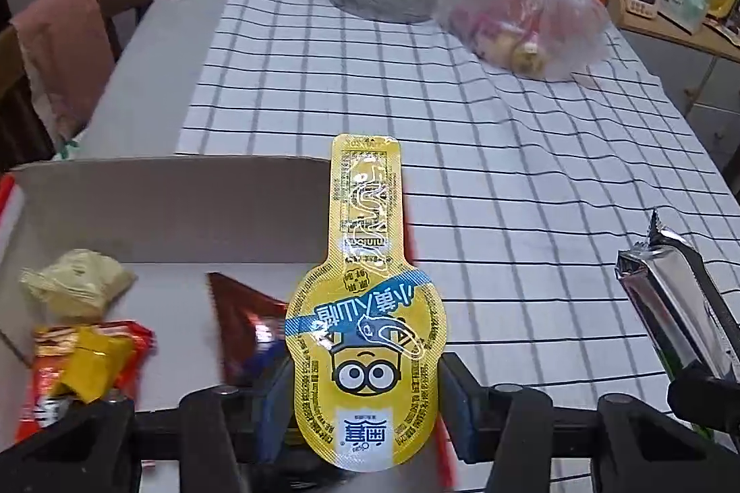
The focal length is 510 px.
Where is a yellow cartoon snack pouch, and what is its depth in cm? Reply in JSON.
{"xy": [365, 320], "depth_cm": 15.1}
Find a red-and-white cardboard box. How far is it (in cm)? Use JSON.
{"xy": [174, 220], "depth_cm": 34.8}
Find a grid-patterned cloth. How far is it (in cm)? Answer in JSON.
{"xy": [530, 181], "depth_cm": 49.8}
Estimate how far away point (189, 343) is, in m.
0.35
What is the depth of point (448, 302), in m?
0.40
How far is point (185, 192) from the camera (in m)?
0.33
